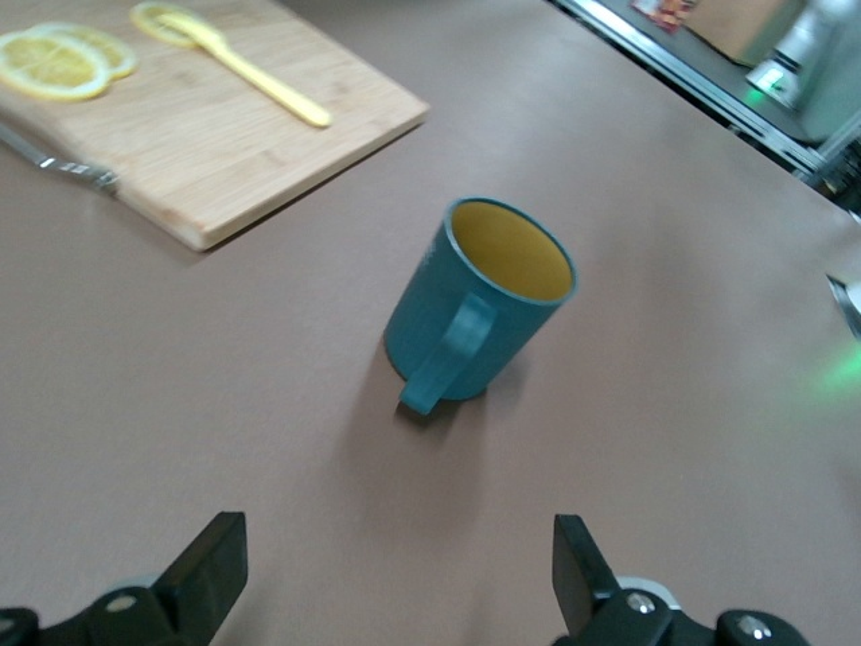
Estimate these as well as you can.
Estimate the gripper-frame move that brings the fingertips to the handle at column 464, row 337.
24mm to the right / 51mm up / 84mm forward
